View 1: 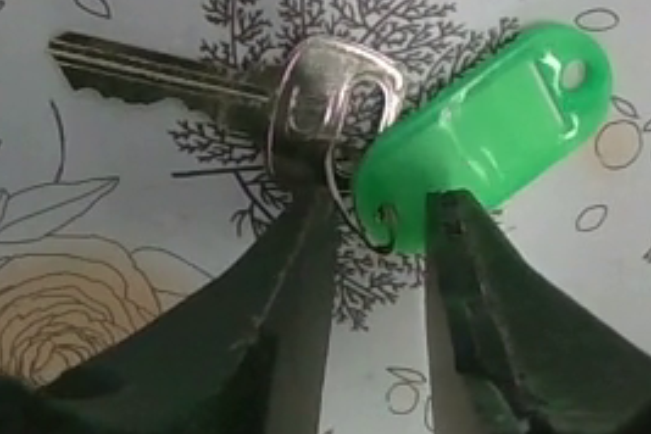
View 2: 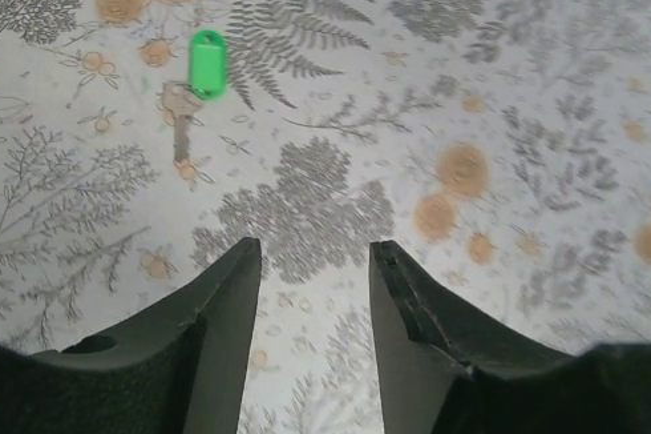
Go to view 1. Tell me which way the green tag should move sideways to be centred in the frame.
left
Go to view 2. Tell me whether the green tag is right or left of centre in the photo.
left
